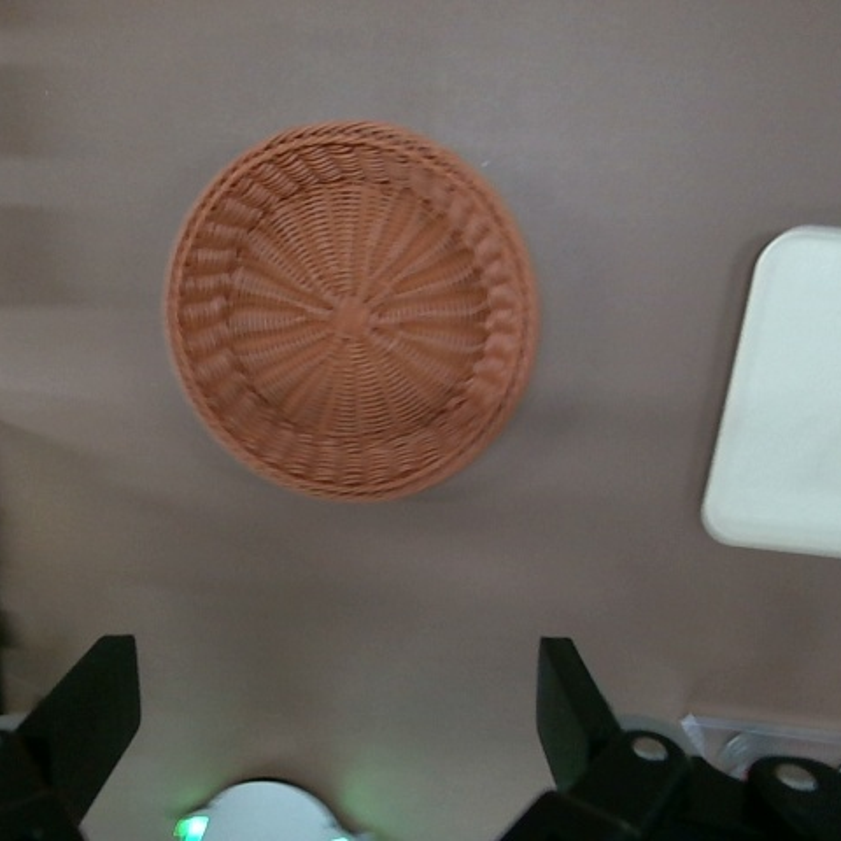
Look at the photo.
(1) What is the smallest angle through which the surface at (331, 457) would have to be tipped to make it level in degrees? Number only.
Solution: 41
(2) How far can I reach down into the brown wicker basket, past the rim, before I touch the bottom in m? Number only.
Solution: 0.04
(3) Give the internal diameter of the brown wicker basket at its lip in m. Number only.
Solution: 0.27
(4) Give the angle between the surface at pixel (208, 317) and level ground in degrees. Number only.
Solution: 53
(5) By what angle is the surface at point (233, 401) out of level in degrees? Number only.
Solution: 52
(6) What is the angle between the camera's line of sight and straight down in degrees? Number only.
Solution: 14
